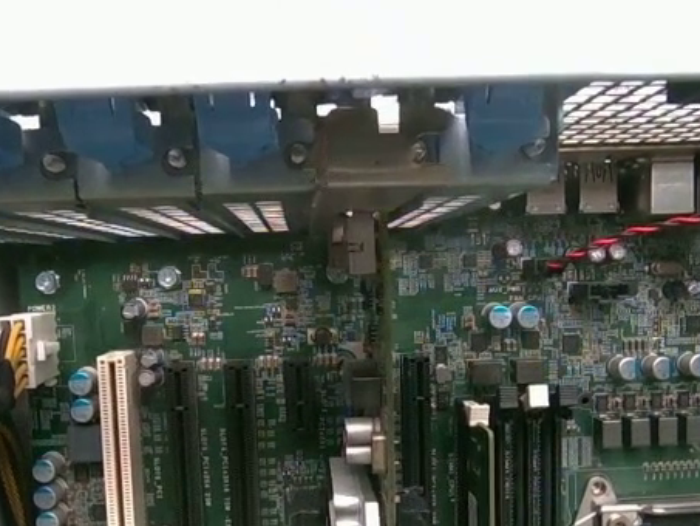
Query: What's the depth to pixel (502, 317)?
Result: That's 21.3 cm.
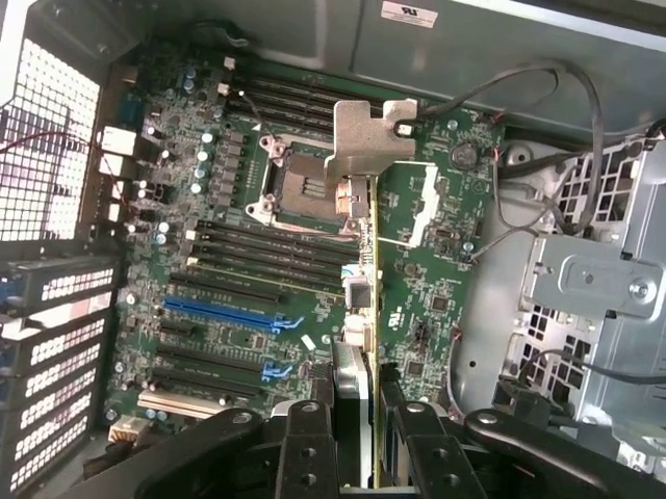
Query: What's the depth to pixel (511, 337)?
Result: That's 36.4 cm.
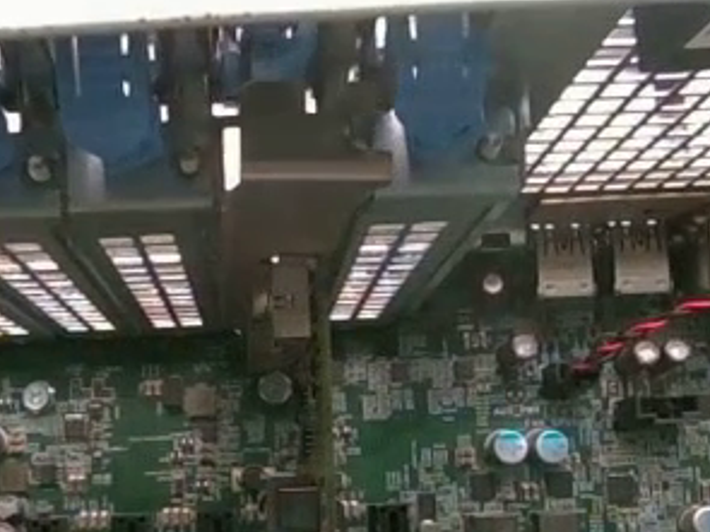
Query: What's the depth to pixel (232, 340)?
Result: That's 23.6 cm.
